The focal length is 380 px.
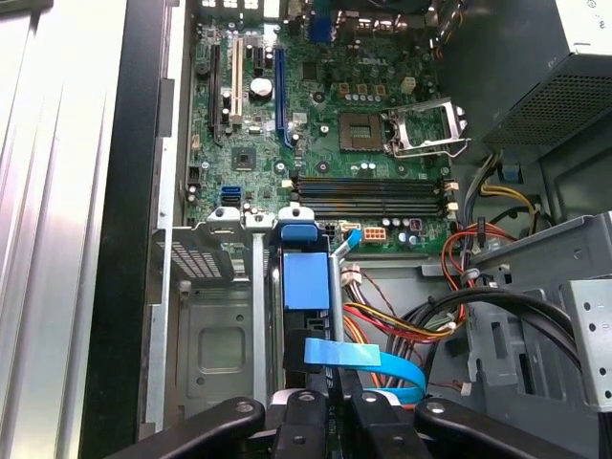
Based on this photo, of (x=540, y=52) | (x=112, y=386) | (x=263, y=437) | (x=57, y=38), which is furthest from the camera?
(x=57, y=38)

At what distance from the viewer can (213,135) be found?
13.68 inches

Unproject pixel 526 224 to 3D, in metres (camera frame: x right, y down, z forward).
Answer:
(0.221, -0.010, 0.376)

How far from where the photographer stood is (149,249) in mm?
156

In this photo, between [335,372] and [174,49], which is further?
[174,49]

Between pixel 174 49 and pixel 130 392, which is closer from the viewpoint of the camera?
pixel 130 392

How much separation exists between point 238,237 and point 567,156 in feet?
1.127

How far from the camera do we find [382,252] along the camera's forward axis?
341 millimetres

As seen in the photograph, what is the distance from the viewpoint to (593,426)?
21.4 cm

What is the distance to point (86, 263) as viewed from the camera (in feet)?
1.048

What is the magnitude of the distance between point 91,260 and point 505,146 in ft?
1.277

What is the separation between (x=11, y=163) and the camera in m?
0.335

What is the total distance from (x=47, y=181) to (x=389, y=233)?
311 millimetres

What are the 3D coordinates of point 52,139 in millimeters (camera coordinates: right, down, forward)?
(-235, -88, 347)

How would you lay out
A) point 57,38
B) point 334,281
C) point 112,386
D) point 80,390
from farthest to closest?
1. point 57,38
2. point 80,390
3. point 334,281
4. point 112,386

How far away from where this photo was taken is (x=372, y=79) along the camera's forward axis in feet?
1.277

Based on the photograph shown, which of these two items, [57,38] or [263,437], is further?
[57,38]

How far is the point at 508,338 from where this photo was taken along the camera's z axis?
0.933ft

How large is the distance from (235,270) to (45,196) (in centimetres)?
18.9

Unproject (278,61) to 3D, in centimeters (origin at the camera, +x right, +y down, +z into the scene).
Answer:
(-2.7, -17.3, 37.6)

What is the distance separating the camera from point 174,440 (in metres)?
0.092

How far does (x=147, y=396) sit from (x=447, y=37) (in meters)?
0.414

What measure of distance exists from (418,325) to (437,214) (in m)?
0.115
